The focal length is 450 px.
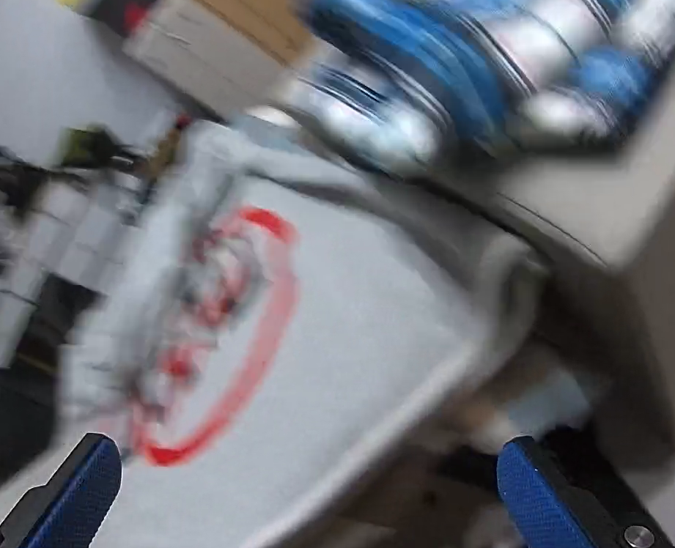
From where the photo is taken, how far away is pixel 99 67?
1758 millimetres

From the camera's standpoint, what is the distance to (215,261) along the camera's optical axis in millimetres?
503

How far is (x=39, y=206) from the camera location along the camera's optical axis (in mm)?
1509

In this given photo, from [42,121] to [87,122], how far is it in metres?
0.238

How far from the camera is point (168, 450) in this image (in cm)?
38.5

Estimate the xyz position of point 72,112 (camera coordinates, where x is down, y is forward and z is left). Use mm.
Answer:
(-798, 1798, 1242)

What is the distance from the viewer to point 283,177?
445 millimetres

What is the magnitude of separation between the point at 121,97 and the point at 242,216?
1817 mm

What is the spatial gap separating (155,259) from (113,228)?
4.297 ft

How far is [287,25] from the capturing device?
1990mm

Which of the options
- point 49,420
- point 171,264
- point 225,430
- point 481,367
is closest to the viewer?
point 481,367

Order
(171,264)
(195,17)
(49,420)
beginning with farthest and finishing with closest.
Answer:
(49,420) > (195,17) > (171,264)

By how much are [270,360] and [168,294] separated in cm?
20.7

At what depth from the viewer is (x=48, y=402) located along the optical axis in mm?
1855

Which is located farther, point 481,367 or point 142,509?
point 142,509

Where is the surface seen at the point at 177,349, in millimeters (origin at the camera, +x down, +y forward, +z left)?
(82, 469, 174)

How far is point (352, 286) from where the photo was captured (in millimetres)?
308

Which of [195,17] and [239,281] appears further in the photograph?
[195,17]

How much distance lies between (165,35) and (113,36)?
0.586 metres

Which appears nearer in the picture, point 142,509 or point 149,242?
point 142,509

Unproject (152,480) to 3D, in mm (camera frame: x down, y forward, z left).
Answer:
(197, 378, 177)

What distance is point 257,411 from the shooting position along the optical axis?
1.035ft

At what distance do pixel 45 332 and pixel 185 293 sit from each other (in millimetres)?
2190
